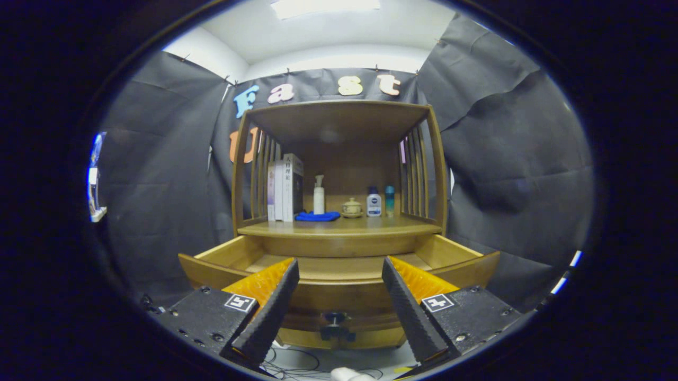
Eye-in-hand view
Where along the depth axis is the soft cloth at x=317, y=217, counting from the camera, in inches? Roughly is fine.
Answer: 24 in
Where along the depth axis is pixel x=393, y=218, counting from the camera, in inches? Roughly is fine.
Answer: 24 in
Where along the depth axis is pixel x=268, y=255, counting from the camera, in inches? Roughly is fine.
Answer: 19 in
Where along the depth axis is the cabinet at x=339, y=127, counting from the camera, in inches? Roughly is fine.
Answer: 22 in
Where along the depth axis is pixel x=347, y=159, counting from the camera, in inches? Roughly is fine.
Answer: 28 in
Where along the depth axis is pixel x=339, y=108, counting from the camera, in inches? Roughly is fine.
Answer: 17 in
